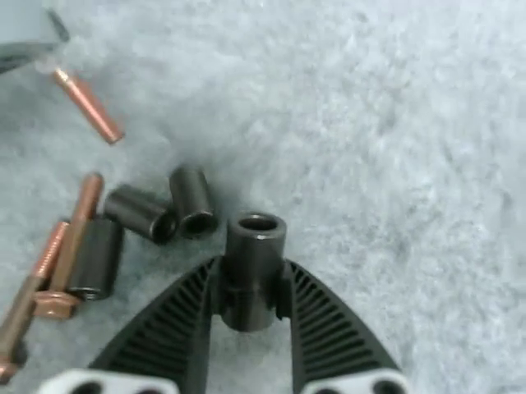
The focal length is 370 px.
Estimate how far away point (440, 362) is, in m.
0.161
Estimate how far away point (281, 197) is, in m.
0.198
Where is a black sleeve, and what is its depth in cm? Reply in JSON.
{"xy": [255, 240], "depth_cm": 11.2}
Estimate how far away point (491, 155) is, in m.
0.212
